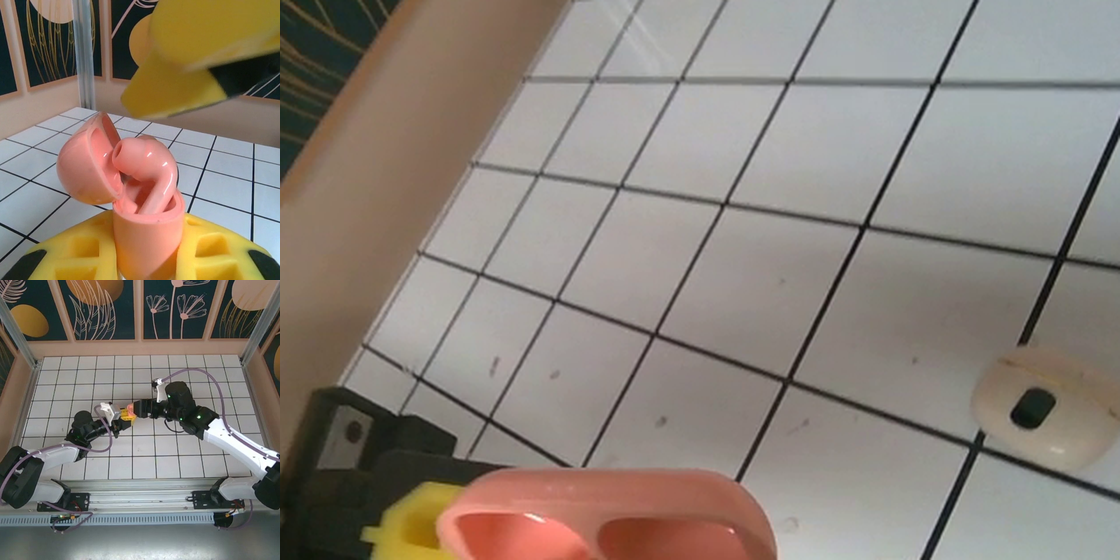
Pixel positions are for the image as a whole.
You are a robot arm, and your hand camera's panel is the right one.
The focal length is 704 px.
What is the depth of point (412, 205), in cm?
72.2
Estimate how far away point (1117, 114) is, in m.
0.342
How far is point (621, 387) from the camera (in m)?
0.448
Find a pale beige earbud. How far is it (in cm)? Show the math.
Pixel: (1047, 406)
Edges: (1020, 455), (1077, 360)
Apparent size = sqrt((1077 - 1020)^2 + (455 - 360)^2) = 111 px
True size: about 4.5 cm
Distance = focal length * true size / apparent size = 704 * 4.5 / 111 = 28.5 cm
